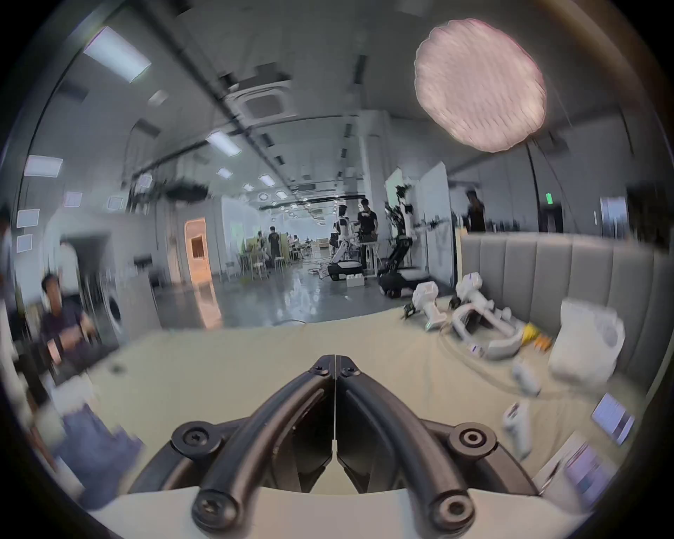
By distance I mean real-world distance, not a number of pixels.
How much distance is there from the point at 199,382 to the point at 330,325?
1.969 ft

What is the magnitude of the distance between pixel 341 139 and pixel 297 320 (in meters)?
6.527

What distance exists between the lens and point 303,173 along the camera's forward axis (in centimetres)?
692.9

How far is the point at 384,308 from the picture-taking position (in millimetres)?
2251

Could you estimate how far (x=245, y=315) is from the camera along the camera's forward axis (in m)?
2.576

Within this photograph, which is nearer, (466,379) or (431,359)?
(466,379)

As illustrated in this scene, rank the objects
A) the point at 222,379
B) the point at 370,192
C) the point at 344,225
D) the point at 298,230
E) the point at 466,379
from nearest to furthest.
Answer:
the point at 466,379
the point at 222,379
the point at 344,225
the point at 370,192
the point at 298,230

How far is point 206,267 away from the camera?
5976 millimetres

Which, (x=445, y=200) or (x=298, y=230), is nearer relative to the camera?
(x=445, y=200)

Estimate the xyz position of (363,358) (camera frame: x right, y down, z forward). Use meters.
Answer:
(0.087, 0.288, 0.605)

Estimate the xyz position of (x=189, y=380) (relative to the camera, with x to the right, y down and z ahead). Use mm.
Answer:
(-503, 378, 487)

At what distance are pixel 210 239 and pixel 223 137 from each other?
148.32 inches

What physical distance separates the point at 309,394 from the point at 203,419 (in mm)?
540

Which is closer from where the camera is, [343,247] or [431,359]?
[431,359]

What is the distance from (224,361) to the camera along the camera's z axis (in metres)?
0.627

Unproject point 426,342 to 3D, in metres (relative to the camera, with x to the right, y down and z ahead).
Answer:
(0.313, 0.255, 0.628)

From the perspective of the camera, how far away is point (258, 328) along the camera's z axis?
36.35 inches

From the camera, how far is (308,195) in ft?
22.791

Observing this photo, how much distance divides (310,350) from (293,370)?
0.421ft

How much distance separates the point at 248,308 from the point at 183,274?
5.110 meters

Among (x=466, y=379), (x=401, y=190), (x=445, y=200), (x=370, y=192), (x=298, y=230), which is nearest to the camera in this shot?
(x=466, y=379)

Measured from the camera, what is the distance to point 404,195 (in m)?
2.521

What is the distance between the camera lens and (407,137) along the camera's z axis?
17.940 feet
